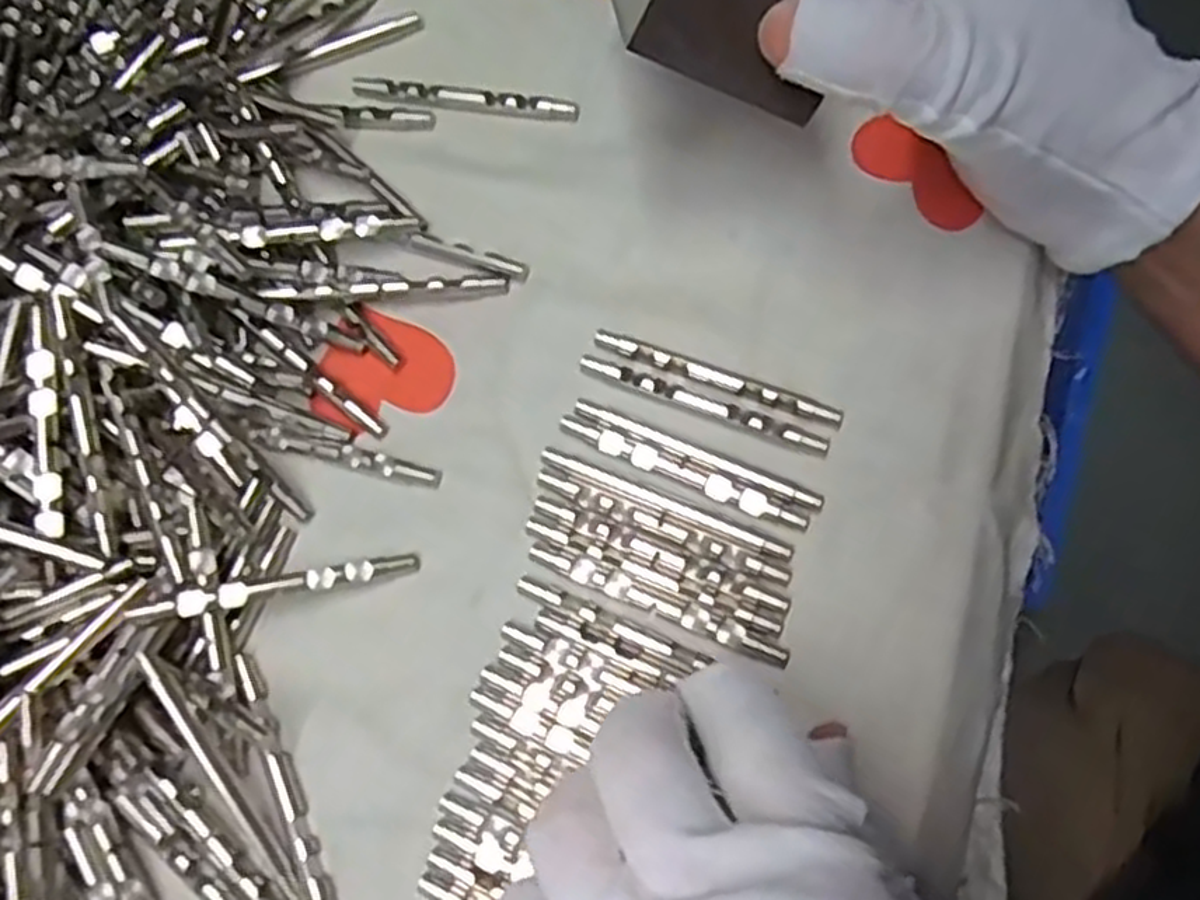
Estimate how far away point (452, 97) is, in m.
0.286
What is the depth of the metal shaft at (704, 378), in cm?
25.8
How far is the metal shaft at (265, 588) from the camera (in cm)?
24.0
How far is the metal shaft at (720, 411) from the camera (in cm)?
25.5
